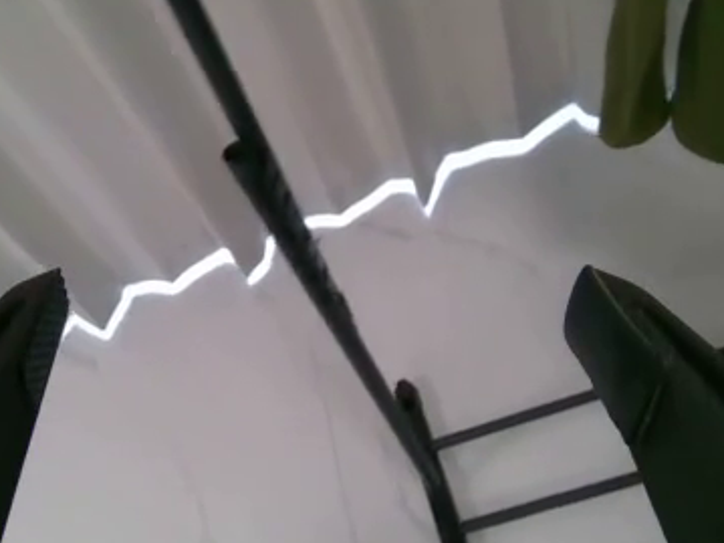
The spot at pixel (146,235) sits 4.7 feet from the camera.
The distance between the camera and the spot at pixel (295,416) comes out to 4.0 feet.
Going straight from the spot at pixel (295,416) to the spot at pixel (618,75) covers 2.6 feet.
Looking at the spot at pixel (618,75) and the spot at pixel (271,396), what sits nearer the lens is the spot at pixel (618,75).
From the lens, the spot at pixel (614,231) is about 4.3 feet away.
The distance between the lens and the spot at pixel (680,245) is 4.1 feet.
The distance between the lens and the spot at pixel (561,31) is 4.4 feet.
